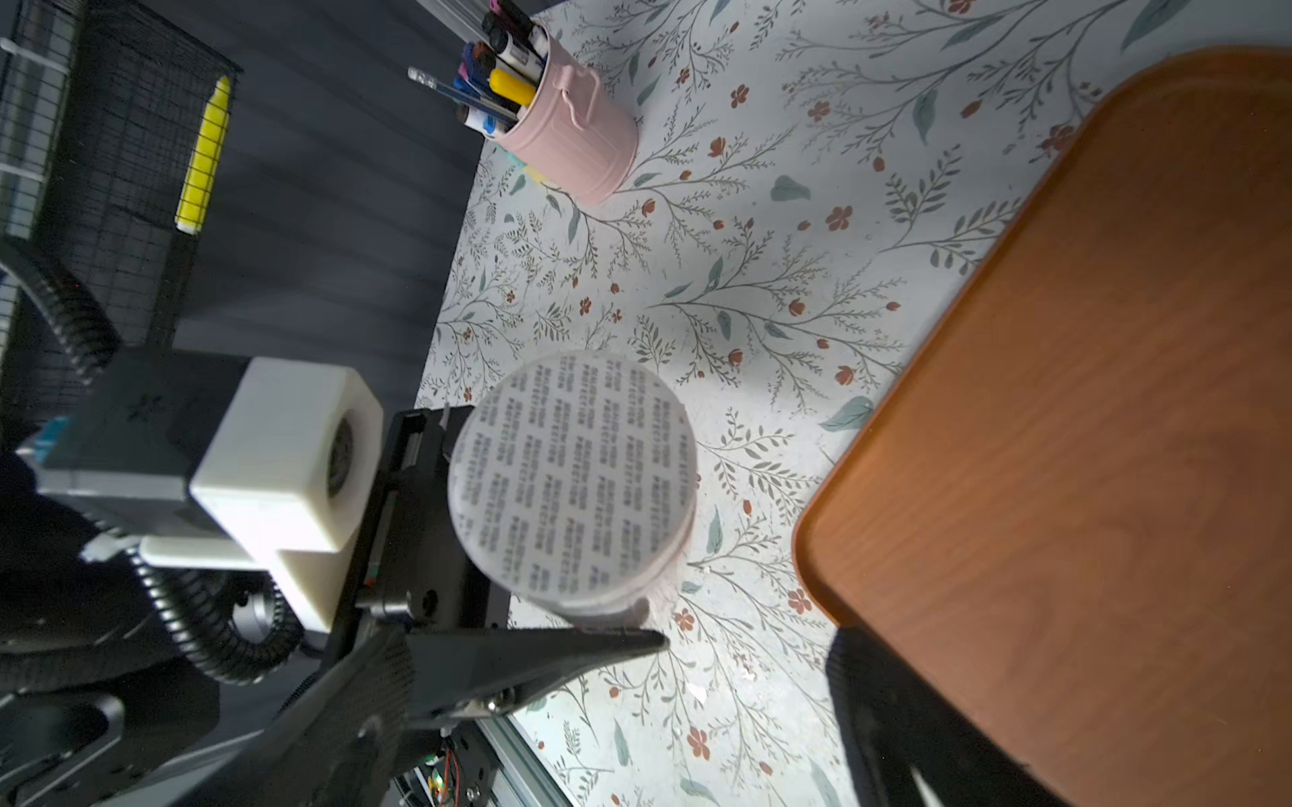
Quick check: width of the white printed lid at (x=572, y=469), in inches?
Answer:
2.1
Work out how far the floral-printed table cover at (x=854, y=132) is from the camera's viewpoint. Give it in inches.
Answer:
12.0
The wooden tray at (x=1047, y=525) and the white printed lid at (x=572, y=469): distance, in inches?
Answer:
9.8
